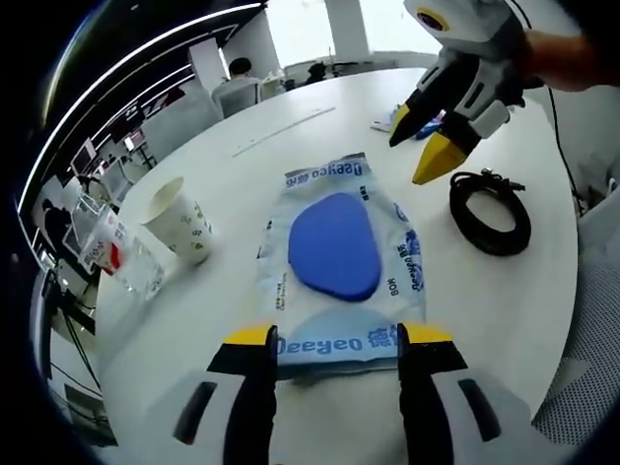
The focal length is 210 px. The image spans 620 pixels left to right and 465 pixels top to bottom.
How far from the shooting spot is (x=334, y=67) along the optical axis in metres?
2.136

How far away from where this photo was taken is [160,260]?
0.245 meters

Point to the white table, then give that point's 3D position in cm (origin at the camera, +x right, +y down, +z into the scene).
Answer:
(241, 183), at (-10.7, -7.6, 30.8)

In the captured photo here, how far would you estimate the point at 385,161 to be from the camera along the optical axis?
254 mm

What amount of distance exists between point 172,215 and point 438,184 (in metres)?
0.280

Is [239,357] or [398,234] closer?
[239,357]

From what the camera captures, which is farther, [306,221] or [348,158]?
[348,158]

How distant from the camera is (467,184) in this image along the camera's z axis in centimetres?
17.8

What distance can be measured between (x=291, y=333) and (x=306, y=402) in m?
0.051

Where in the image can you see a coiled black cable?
[490, 213]

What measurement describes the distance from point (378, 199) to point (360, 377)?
0.520 feet

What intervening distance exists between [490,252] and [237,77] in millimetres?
2014

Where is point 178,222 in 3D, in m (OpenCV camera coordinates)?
(-0.127, -0.011, 0.173)

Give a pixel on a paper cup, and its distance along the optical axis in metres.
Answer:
[180,221], 0.175 metres

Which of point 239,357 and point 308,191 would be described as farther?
point 308,191

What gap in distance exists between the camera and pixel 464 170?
0.681 feet

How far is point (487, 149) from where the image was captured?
231 mm

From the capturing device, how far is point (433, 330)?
8.7 centimetres

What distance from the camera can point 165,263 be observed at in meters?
0.237

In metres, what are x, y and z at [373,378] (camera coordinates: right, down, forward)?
(0.038, 0.093, 0.104)
